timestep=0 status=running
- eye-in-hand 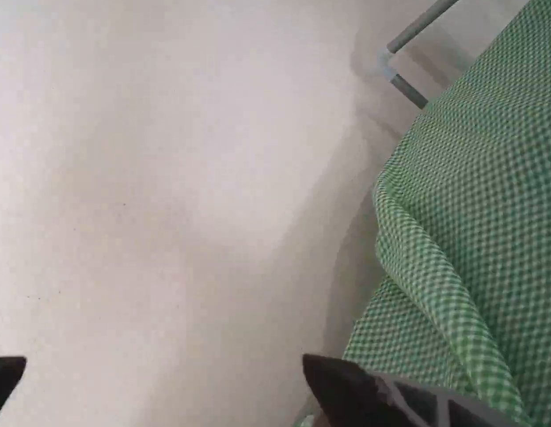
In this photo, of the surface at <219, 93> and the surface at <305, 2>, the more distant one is the surface at <305, 2>.
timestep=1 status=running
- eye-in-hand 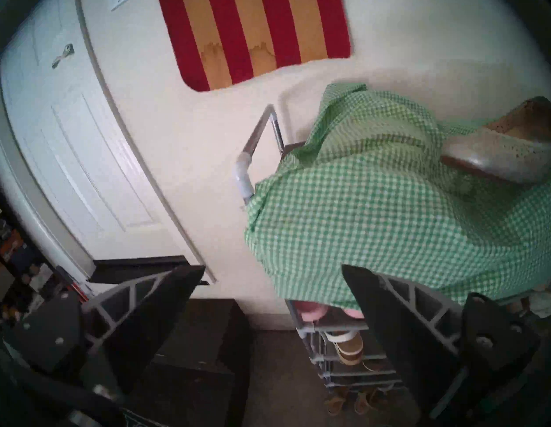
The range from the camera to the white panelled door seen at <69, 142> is 25.4 in.
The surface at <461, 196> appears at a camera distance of 8.3 in.
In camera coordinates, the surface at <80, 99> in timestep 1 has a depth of 21.0 in.
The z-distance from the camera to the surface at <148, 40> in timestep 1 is 15.2 in.
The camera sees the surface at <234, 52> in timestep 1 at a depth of 15.3 in.
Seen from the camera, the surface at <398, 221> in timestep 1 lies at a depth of 6.9 in.
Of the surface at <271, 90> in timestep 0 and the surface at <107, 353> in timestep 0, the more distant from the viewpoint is the surface at <271, 90> in timestep 0.
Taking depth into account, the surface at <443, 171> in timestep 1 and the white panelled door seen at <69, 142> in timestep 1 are 42.3 in apart.
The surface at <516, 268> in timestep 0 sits 10.7 in from the camera.
